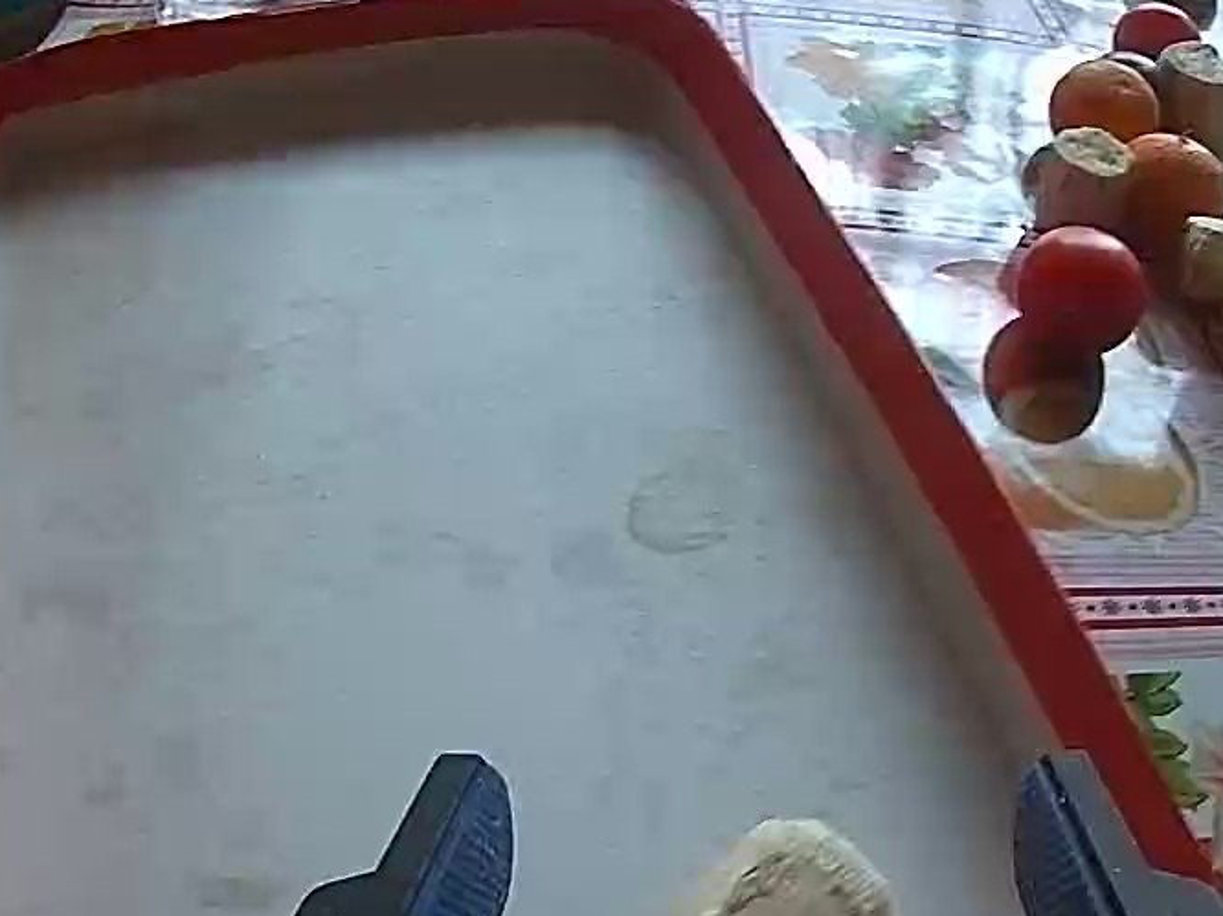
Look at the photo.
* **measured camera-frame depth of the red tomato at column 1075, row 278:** 25 centimeters.
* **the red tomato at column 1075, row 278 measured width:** 3 centimeters.
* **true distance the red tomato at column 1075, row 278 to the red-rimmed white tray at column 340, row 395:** 17 centimeters.
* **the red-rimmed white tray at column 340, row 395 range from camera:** 22 centimeters.
